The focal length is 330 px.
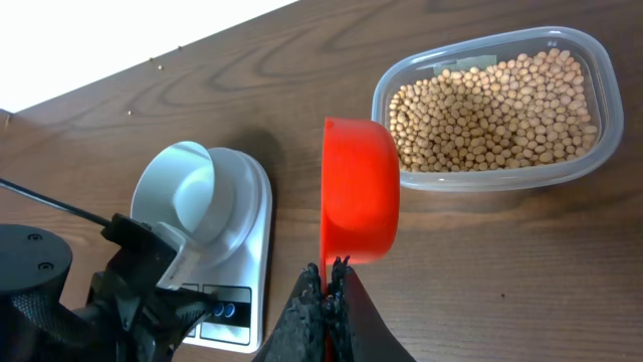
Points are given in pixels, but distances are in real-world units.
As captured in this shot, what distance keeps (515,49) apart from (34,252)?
1.152ft

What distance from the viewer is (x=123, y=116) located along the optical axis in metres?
0.595

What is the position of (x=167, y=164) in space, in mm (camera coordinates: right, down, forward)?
(-173, -17, 371)

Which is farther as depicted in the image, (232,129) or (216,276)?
(232,129)

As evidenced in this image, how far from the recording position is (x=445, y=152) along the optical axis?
0.834 feet

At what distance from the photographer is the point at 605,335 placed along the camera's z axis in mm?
220

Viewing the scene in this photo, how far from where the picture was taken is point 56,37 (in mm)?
576

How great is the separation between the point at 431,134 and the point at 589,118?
102 millimetres

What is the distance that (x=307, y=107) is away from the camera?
0.404 meters

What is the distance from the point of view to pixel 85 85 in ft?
2.326

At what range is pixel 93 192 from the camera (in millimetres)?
556

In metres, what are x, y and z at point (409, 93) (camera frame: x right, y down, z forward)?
(0.079, -0.075, 0.284)

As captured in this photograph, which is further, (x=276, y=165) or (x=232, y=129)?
(x=232, y=129)

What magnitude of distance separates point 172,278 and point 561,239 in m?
0.303

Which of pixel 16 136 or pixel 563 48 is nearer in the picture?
pixel 563 48

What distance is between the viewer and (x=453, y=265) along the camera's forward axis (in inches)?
10.83

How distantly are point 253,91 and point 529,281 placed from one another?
0.387 m

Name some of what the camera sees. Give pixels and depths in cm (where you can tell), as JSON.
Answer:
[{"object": "clear rectangular tub", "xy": [502, 180]}, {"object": "beans", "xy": [502, 101], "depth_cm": 25.4}, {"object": "spoon", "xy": [359, 191]}]
